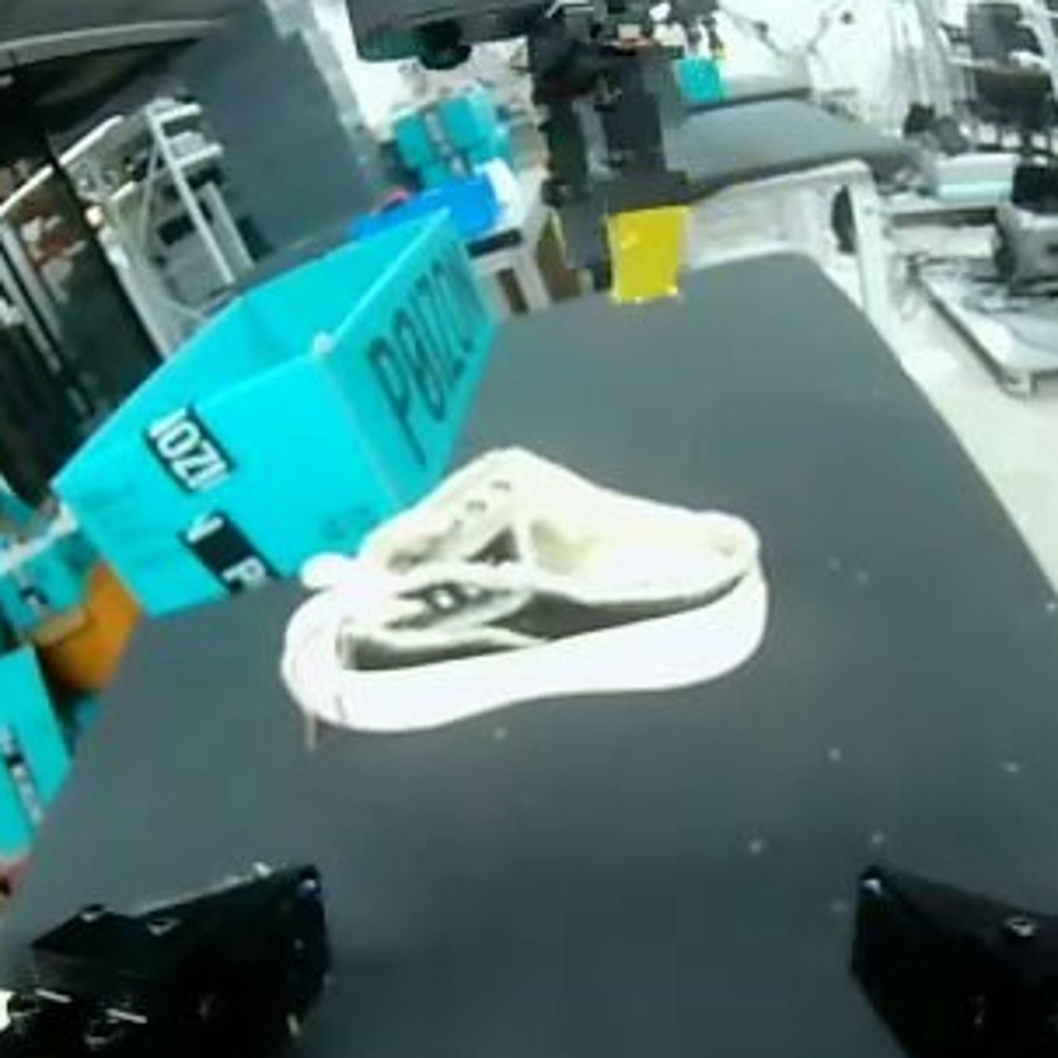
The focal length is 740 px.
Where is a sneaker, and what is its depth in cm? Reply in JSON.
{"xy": [532, 584], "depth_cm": 31.8}
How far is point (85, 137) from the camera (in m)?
2.861
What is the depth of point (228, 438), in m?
0.449
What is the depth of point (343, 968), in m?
0.294
